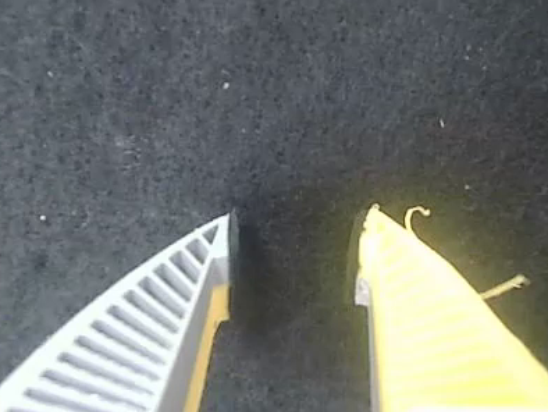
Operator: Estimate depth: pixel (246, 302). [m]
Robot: 0.124
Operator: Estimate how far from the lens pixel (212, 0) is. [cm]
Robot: 11.2
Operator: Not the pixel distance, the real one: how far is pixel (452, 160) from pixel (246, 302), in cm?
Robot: 4.7
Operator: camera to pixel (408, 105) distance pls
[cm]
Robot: 11.4
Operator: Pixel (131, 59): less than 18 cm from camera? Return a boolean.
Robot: true
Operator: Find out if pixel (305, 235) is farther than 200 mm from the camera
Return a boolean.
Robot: false
